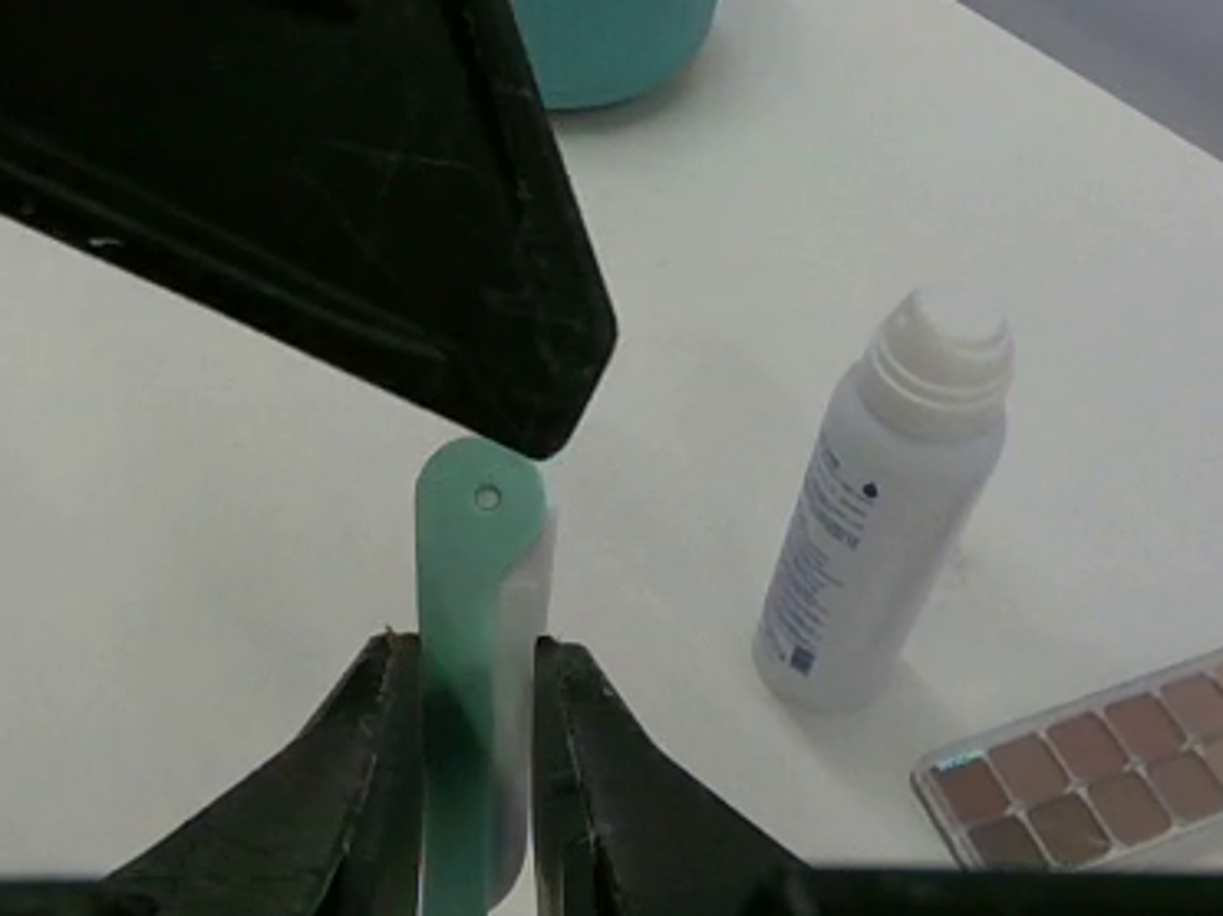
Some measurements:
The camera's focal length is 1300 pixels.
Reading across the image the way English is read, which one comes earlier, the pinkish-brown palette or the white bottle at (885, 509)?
the white bottle
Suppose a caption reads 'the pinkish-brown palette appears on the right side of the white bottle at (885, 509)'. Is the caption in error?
no
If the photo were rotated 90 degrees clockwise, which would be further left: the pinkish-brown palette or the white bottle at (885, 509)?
the pinkish-brown palette
